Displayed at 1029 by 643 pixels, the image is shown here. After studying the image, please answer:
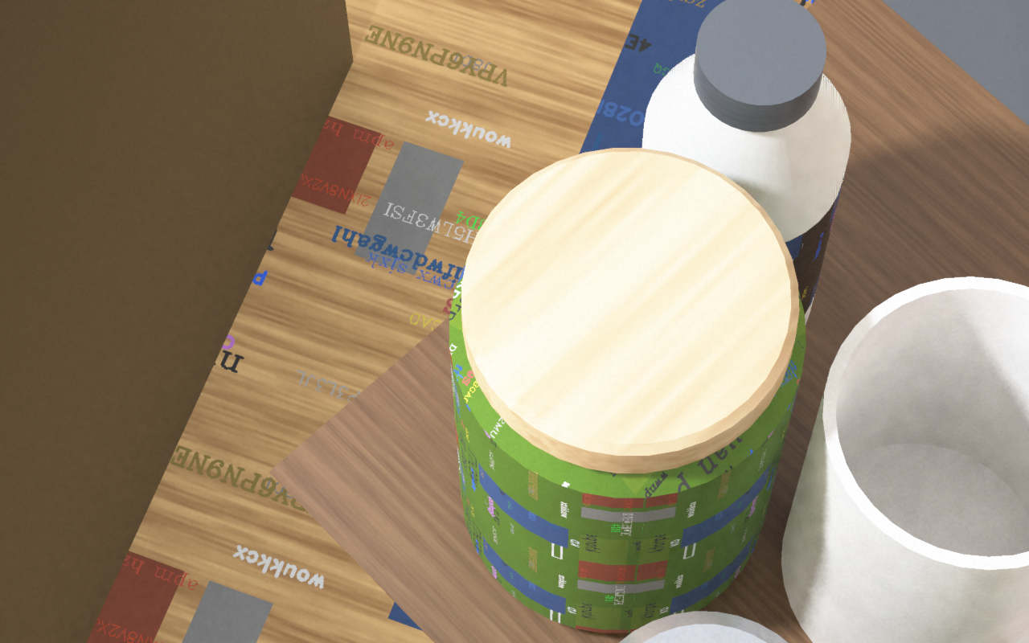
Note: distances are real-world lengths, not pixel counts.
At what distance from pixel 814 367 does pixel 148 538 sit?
90.7 centimetres

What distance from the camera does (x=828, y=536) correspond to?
601 mm

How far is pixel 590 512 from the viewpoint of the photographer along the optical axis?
0.575 metres

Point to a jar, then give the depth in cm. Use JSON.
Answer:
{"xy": [622, 385], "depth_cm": 55.3}

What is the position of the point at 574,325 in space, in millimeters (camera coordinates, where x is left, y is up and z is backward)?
(-13, -1, -559)

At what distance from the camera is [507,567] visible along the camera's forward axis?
64.5 centimetres

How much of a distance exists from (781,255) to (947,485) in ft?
0.455

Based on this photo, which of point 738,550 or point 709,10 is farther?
point 709,10

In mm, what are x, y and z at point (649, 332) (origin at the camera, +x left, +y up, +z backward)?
(-30, -2, -558)

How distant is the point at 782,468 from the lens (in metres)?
0.684

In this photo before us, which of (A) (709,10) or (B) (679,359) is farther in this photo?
(A) (709,10)

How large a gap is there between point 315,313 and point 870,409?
976 millimetres

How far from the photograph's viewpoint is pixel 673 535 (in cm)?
59.2

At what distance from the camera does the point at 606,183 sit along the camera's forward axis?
22.54 inches

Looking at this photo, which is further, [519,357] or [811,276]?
[811,276]

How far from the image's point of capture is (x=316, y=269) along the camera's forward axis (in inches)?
63.49

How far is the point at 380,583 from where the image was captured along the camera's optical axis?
672 millimetres
